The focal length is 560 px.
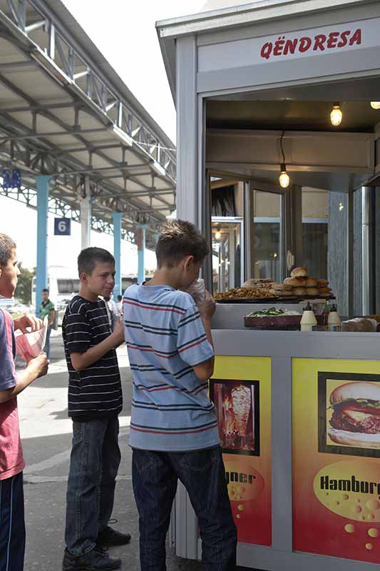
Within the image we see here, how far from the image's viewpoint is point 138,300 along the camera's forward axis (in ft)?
7.63

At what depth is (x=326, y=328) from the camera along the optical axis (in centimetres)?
359

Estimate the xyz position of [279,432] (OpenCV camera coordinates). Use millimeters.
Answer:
(514, 845, 3209)

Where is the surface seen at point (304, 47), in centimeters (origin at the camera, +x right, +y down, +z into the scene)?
(71, -146, 342)

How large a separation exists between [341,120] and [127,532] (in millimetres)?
5603

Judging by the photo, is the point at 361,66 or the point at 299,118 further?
the point at 299,118

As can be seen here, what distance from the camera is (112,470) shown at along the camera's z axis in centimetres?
360

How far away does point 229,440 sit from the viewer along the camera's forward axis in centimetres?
334

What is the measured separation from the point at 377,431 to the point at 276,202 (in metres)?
6.35

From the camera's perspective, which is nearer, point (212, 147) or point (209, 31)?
point (209, 31)

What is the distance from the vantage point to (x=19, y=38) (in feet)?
31.7

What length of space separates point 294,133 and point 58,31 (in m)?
5.80

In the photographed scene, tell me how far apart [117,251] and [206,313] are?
2568 centimetres

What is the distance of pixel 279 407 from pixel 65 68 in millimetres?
10390

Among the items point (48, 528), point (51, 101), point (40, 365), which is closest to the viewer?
point (40, 365)

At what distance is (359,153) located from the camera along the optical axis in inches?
299

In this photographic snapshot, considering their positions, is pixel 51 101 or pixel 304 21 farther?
pixel 51 101

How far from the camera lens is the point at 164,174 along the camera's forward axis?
21172 mm

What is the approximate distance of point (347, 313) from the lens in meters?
9.45

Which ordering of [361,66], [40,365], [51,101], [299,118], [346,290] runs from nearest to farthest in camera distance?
[40,365] < [361,66] < [299,118] < [346,290] < [51,101]

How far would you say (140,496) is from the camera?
7.77ft

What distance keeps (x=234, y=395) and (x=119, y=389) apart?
71 cm

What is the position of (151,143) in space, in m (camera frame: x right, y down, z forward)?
(-1.35, -4.98, 19.50)
